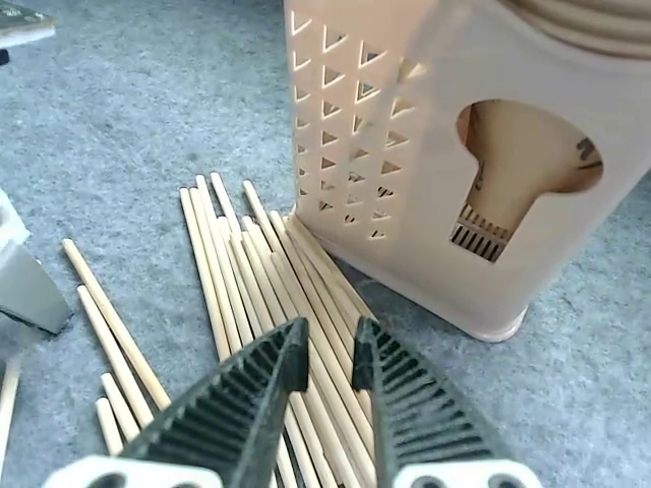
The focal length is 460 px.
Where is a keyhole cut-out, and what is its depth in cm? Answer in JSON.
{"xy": [530, 153], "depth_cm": 16.0}
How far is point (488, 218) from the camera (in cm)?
19.4
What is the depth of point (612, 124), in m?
0.132
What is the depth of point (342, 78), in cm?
17.7
